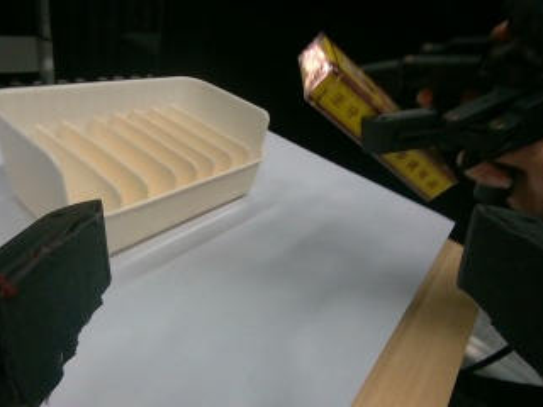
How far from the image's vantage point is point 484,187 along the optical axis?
28.9 centimetres

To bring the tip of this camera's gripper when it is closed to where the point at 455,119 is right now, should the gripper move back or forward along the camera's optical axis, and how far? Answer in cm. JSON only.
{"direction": "forward", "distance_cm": 9.0}

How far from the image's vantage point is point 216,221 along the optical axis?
370 millimetres

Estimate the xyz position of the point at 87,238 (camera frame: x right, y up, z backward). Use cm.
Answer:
(-3.8, -0.7, -7.3)

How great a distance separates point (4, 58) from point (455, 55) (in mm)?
1903

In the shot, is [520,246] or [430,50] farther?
[430,50]

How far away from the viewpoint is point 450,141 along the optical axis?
210mm

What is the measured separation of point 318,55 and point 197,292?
0.191 meters

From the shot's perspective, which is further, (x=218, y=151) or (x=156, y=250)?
(x=218, y=151)

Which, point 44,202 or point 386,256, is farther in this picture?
point 386,256

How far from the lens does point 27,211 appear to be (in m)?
0.307

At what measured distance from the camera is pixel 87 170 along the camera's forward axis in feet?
0.911

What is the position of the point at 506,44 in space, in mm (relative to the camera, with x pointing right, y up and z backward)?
(148, 101, -241)

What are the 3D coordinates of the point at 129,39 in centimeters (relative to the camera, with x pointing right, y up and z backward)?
(-70.1, 80.9, -176.3)

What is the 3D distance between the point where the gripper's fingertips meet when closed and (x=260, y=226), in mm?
271

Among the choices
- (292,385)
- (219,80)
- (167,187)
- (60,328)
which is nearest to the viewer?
(60,328)

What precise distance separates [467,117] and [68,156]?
28.1 centimetres

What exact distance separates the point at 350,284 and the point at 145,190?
0.659ft

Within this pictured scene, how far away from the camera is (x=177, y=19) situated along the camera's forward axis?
1452mm

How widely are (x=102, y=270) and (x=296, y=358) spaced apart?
0.689 feet

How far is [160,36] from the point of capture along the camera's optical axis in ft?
4.822

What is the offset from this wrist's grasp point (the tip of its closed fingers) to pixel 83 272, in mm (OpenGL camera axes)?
(-42, -8, 40)

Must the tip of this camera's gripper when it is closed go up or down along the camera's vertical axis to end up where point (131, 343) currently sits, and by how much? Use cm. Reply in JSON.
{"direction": "down", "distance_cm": 8.5}

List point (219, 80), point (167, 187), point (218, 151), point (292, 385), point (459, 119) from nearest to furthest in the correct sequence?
point (459, 119) < point (292, 385) < point (167, 187) < point (218, 151) < point (219, 80)

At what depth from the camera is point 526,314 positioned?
2.92 inches

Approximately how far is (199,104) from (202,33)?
4.059ft

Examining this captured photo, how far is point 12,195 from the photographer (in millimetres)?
319
